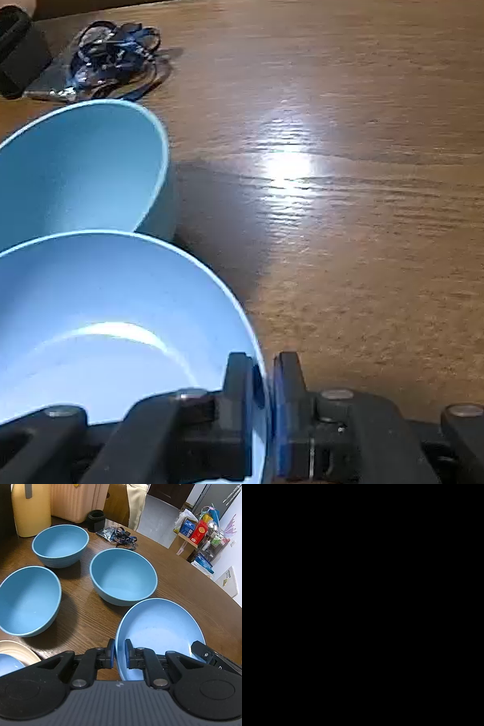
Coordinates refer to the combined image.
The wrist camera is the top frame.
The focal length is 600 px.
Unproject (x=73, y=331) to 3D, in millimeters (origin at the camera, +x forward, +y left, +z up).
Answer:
(189, 55, -29)

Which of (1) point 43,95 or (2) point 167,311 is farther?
(1) point 43,95

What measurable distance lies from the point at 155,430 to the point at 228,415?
0.76 inches

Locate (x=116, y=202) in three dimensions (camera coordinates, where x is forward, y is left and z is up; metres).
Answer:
(0.370, 0.079, 0.024)

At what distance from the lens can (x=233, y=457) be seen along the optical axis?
0.090 meters

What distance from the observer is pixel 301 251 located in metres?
0.329

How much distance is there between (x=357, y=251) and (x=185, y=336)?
165mm

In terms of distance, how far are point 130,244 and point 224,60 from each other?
12.55 inches

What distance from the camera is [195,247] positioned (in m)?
0.354

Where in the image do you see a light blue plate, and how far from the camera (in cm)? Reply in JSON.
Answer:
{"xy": [66, 336], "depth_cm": 18.9}

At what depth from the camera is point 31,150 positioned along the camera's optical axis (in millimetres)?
365

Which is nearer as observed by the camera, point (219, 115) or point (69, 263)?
point (69, 263)

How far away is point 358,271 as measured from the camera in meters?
0.312

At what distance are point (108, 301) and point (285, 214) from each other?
17.9 cm

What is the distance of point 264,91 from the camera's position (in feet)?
1.397

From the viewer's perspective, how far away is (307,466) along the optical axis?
0.092 meters

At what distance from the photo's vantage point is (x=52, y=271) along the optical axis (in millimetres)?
190

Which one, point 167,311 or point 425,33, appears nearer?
point 167,311
